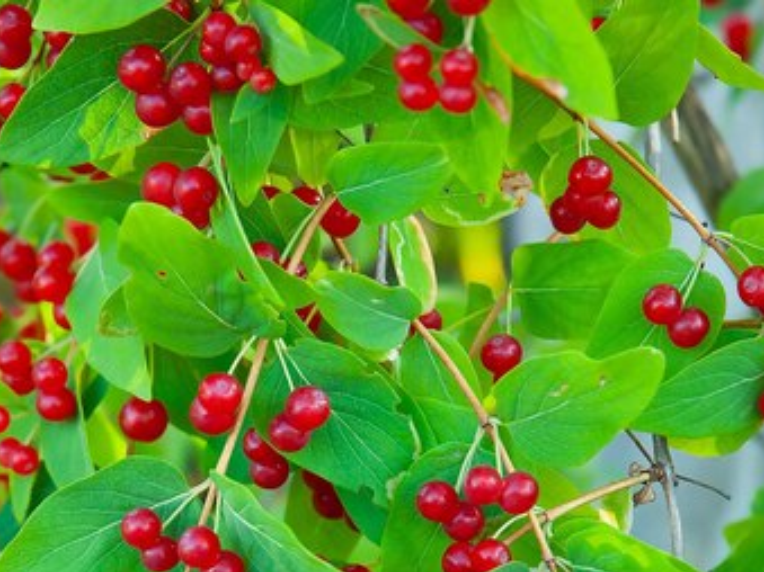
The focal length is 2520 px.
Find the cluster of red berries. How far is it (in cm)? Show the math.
Position in the image: (472, 516)
Endpoints: (442, 570), (514, 471)
Span in pixels = sqrt((514 - 442)**2 + (570 - 471)**2) = 122 px
Real span ~ 2.5 cm
Depth = focal length * real span / span in pixels = 2520 * 2.5 / 122 = 51.6 cm
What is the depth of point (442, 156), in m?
0.50
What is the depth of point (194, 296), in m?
0.51
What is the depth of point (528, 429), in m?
0.52
